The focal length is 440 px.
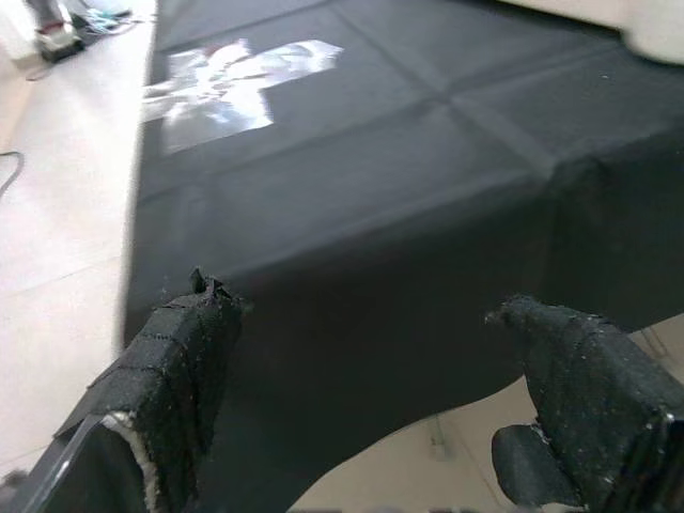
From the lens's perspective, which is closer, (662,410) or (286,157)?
(662,410)

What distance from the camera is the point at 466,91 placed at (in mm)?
222

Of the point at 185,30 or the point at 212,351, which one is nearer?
the point at 212,351

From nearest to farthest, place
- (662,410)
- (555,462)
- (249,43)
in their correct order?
(662,410) → (555,462) → (249,43)

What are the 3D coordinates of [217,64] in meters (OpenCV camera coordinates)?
(-0.091, -0.135, 0.304)

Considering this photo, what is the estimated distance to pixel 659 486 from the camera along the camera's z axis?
0.066 metres

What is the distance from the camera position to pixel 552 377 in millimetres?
86

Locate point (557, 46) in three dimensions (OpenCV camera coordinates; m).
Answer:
(0.114, -0.114, 0.234)

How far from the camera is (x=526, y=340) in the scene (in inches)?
3.81

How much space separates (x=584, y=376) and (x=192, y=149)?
21.5 centimetres

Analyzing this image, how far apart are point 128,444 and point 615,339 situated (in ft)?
0.259

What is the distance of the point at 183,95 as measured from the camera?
281 millimetres

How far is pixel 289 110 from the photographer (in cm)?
24.3

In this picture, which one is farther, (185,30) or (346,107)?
(185,30)

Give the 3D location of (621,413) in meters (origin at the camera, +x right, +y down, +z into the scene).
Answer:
(0.042, 0.024, 0.066)

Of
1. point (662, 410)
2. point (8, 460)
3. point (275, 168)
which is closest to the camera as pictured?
point (662, 410)

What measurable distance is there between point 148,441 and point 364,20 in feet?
1.052

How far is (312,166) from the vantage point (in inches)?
7.97

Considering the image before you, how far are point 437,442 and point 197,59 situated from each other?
722 millimetres

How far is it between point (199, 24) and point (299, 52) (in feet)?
0.438

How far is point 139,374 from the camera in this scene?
66 millimetres

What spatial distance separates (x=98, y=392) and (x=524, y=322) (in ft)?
0.273

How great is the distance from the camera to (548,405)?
0.288ft
